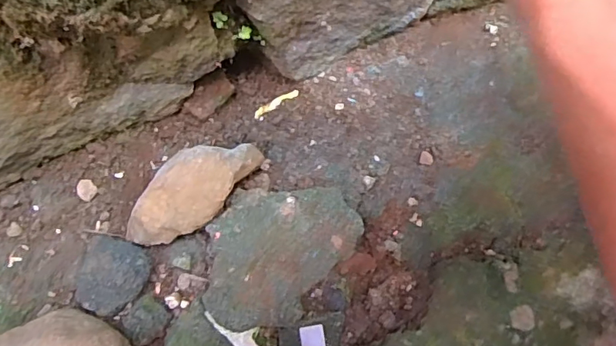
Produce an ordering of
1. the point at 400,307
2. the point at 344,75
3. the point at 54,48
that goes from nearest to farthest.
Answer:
the point at 54,48, the point at 400,307, the point at 344,75

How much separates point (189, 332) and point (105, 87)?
24.4 centimetres

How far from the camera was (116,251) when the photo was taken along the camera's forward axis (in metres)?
0.491

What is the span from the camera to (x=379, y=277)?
0.530 m

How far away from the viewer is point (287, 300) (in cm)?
48.9

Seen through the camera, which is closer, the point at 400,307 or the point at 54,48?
the point at 54,48

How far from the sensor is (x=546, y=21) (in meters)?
0.213

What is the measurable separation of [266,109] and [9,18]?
274 millimetres

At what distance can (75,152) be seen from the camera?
0.535m

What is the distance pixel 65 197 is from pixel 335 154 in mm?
282

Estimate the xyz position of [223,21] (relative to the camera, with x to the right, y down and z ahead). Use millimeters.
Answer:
(-75, -134, 459)

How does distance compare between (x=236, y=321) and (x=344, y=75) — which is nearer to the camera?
(x=236, y=321)

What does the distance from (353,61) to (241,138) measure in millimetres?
153

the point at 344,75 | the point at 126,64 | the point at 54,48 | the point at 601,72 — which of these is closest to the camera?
the point at 601,72

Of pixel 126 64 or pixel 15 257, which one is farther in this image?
pixel 15 257

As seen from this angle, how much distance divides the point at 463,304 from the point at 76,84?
1.329ft

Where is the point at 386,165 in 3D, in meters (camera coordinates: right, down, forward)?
(0.083, -0.008, 0.548)

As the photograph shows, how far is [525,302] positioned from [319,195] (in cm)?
21.9

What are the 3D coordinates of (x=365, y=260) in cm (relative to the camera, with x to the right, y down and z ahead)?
(5.9, 8.9, 52.9)

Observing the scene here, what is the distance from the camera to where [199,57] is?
478mm

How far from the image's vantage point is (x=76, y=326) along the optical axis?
0.461m

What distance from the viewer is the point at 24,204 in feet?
1.750

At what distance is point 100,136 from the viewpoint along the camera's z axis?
1.762 ft
